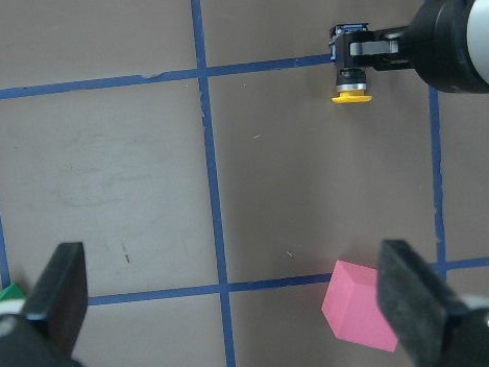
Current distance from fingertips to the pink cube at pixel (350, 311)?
~366 millimeters

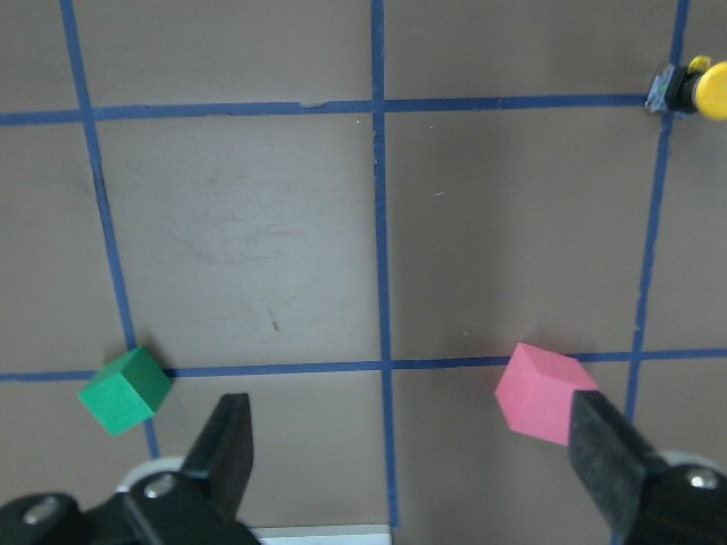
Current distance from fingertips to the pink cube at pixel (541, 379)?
~315 millimeters

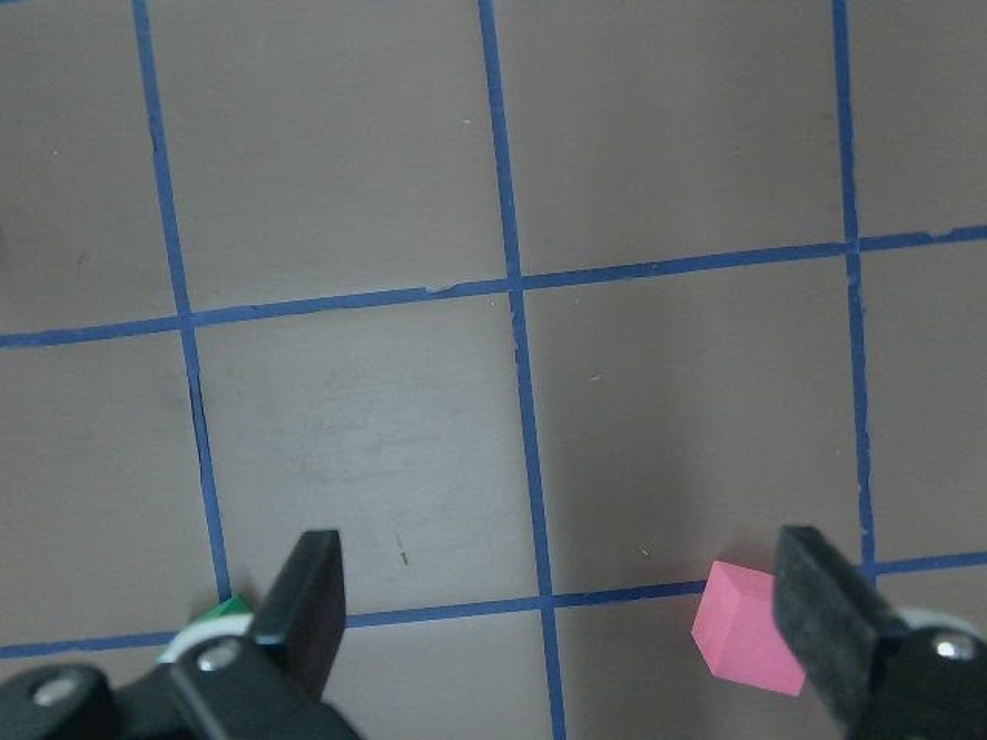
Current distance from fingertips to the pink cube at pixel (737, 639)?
~369 millimeters

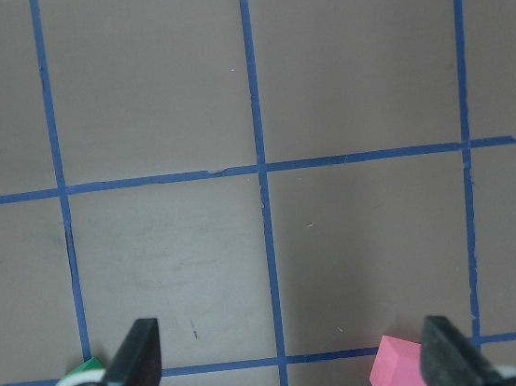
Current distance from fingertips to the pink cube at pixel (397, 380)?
~367 millimeters

